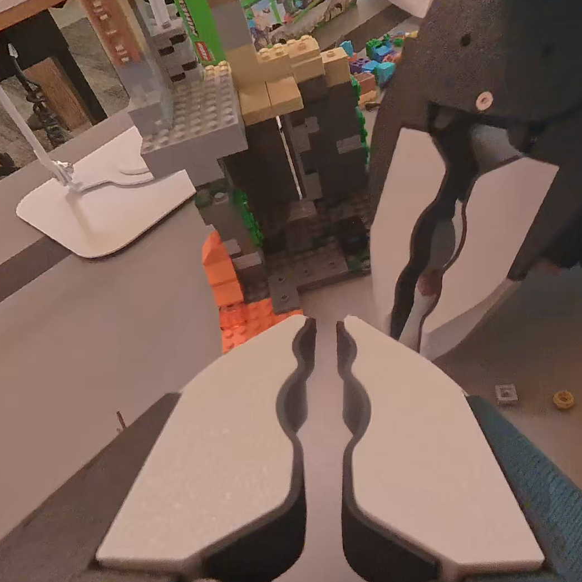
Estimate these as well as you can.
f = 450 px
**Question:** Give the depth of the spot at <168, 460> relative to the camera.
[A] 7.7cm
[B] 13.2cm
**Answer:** A

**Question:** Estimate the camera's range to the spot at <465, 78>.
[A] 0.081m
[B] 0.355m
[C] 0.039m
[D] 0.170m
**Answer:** D

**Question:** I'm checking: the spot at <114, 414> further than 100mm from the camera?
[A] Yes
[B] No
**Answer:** A

